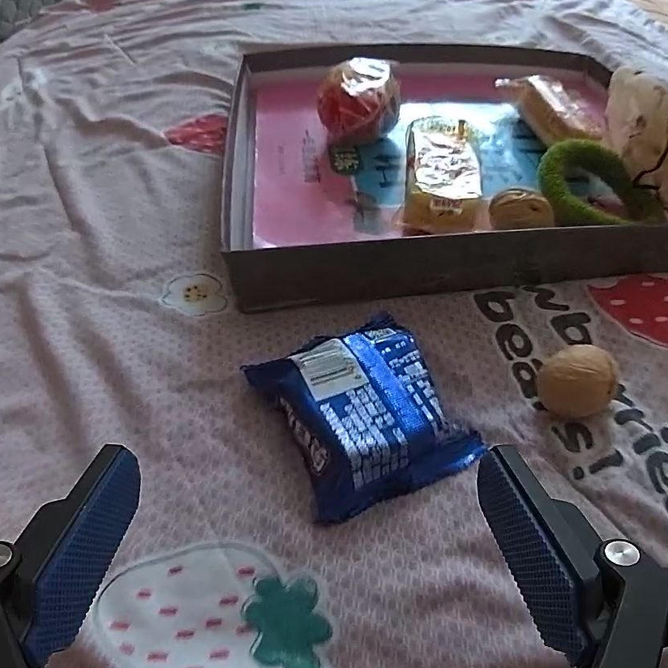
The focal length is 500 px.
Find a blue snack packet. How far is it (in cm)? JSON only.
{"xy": [362, 421], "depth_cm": 17.0}
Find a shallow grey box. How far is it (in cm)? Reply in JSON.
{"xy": [484, 255], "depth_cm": 22.0}
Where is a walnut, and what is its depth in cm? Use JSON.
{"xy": [577, 381], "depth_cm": 17.0}
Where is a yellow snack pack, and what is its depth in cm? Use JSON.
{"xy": [443, 174], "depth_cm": 24.1}
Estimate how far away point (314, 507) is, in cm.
16.6
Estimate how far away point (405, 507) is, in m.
0.166
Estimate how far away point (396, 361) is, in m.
0.189
